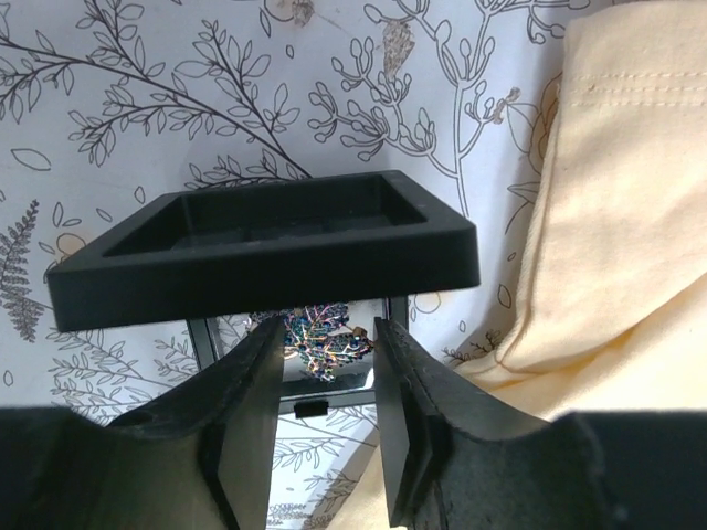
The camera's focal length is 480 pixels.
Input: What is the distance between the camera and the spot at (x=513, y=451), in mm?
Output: 41 mm
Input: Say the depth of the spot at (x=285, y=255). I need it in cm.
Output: 7.7 cm
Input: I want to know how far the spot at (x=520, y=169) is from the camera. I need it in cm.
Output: 14.6 cm
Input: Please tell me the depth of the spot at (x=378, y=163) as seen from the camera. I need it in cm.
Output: 14.1 cm
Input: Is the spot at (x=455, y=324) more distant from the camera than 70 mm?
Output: yes
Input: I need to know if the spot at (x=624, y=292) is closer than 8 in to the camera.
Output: yes
